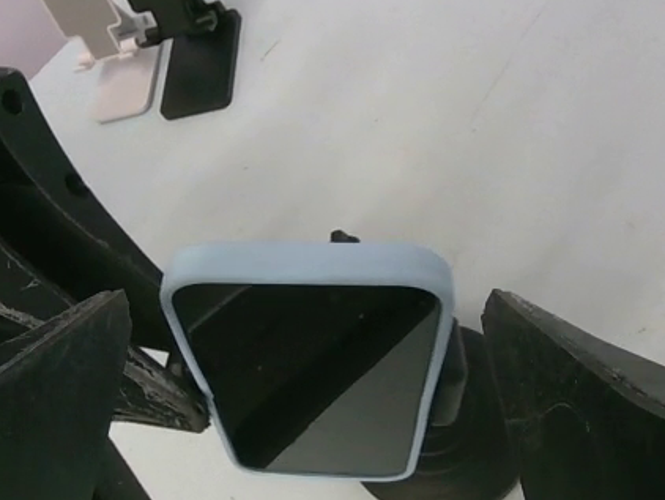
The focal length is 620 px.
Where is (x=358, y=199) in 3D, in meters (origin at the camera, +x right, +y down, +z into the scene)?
(0.018, -0.037, 0.452)

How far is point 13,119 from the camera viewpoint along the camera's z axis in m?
0.183

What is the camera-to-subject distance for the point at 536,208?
404 millimetres

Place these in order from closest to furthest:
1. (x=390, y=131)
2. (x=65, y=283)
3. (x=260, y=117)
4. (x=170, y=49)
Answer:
1. (x=65, y=283)
2. (x=390, y=131)
3. (x=260, y=117)
4. (x=170, y=49)

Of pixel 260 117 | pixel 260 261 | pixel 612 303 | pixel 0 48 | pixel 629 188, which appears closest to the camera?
pixel 260 261

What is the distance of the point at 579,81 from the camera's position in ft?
1.423

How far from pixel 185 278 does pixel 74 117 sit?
0.527m

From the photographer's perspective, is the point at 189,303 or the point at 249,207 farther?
the point at 249,207

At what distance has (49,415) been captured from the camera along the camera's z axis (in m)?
0.105

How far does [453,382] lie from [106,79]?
53.0 centimetres

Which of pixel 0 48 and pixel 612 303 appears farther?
pixel 0 48

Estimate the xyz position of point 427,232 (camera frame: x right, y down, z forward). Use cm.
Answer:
(6.4, -1.2, 42.3)

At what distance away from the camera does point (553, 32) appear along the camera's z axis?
458 millimetres

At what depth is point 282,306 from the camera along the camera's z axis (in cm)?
15.5

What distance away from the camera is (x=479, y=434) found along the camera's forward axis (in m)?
0.348

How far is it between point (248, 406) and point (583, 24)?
0.397 meters

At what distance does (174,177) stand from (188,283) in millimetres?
394

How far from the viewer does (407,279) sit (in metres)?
0.142

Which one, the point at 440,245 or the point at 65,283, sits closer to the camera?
the point at 65,283

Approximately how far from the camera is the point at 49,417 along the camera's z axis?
10.5cm

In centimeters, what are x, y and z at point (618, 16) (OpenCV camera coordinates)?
(20.6, -16.8, 44.5)

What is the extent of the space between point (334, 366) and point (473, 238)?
25.6 cm

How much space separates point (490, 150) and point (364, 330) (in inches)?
12.02
